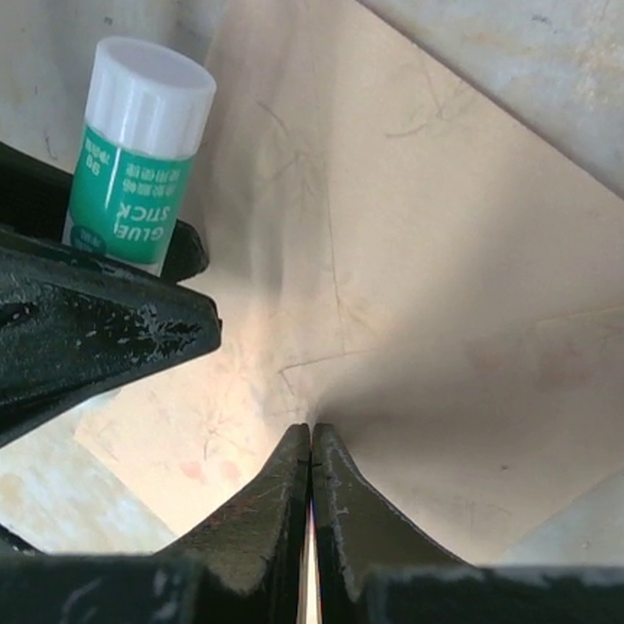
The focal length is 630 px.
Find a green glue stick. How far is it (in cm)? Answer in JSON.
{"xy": [152, 87], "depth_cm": 9.5}
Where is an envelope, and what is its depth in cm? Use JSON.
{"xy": [471, 317], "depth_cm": 11.8}
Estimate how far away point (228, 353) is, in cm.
15.6
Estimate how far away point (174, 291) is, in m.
0.118
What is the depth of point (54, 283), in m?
0.104
